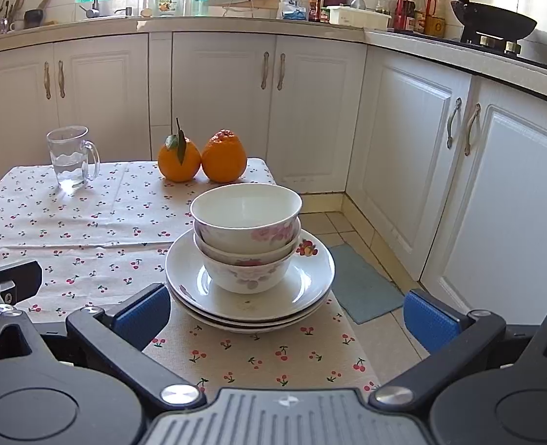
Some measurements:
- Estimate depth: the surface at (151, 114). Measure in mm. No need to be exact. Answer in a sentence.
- The depth is 1267 millimeters.
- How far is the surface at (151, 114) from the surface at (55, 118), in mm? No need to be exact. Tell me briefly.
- Somewhere around 392 millimeters.
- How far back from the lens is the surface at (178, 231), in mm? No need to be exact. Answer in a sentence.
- That's 508 millimeters.
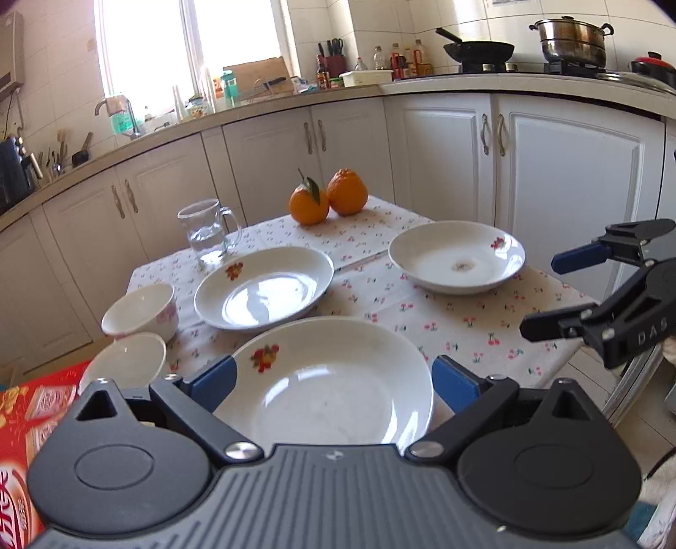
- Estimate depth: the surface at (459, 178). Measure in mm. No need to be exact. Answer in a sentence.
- The depth is 1106 millimeters.
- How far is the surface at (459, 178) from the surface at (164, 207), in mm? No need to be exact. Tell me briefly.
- Somewhere around 1167 millimeters.
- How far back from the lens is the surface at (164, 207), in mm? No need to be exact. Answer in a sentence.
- That's 1105 millimeters.
